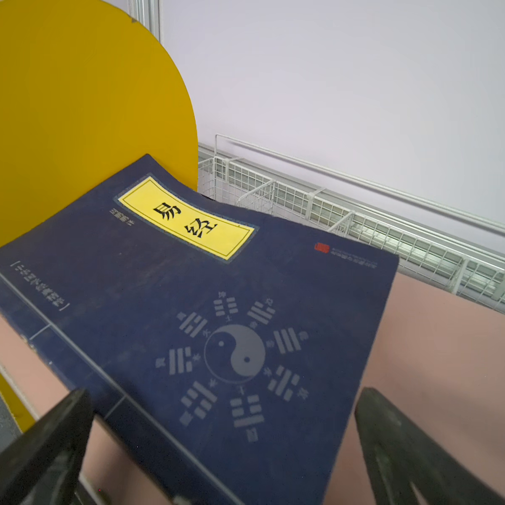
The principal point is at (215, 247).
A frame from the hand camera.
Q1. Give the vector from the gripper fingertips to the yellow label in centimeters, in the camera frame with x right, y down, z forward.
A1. (-0.1, -5.5, 7.5)

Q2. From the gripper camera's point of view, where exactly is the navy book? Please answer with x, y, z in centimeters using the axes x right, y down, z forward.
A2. (-1.2, 2.9, 13.6)

